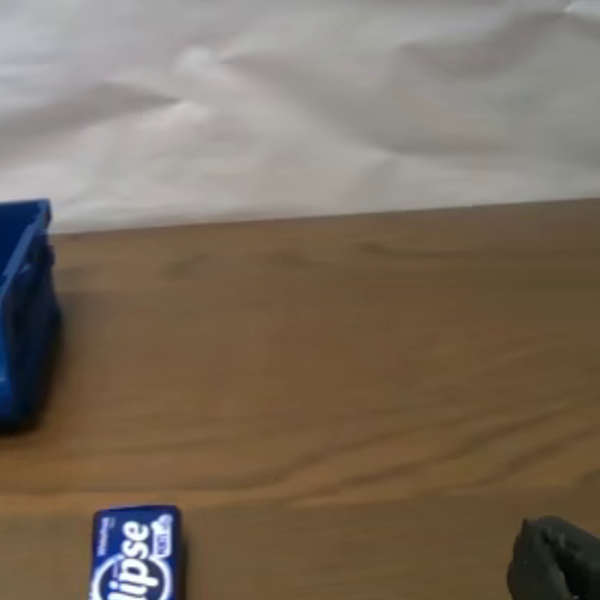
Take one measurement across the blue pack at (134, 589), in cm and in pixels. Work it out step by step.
True size ≈ 3.6 cm
Endpoints: (89, 589), (182, 589)
Size in the image = 182 - 89 = 93 px
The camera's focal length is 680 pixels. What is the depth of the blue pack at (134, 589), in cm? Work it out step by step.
Depth = focal length · true size / size in the image = 680 · 3.6 / 93 = 26.3 cm
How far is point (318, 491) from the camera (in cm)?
33.1
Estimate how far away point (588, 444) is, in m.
0.350
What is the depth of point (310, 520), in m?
0.316
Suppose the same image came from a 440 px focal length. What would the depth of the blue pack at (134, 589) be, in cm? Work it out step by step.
Depth = focal length · true size / size in the image = 440 · 3.6 / 93 = 17.0 cm
